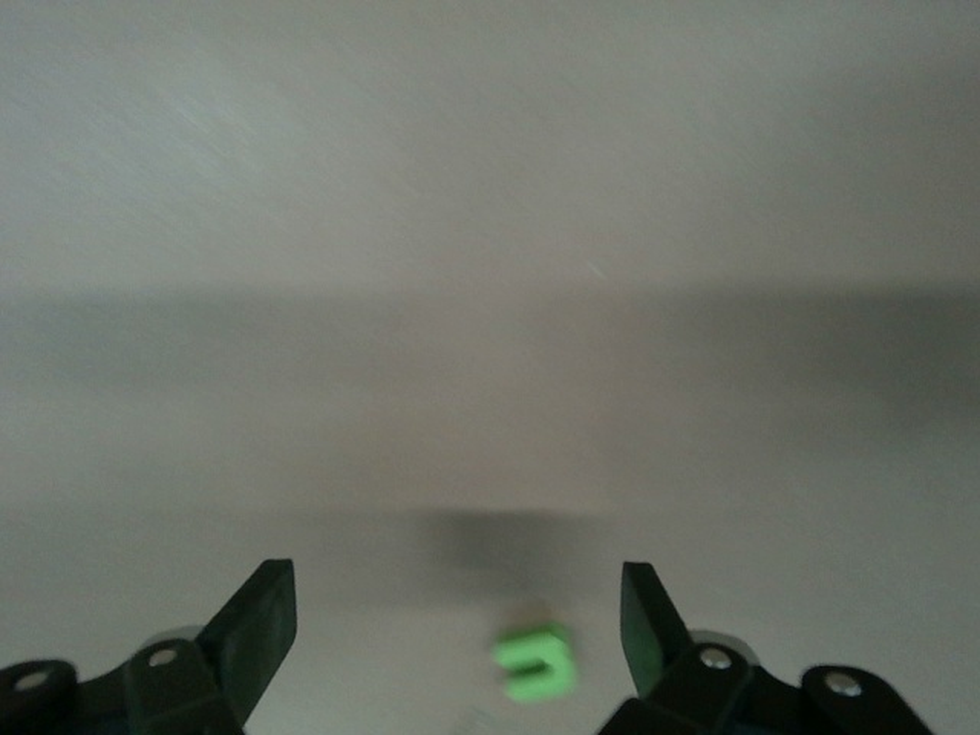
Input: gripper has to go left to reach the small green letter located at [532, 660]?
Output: nope
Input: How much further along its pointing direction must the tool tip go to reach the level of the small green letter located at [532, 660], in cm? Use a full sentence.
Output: To be level with the small green letter located at [532, 660], the gripper must still advance 3.6 centimeters.
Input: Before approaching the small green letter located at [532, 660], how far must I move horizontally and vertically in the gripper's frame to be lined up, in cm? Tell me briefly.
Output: It's 2.3 centimeters to the right and 4.0 centimeters down.
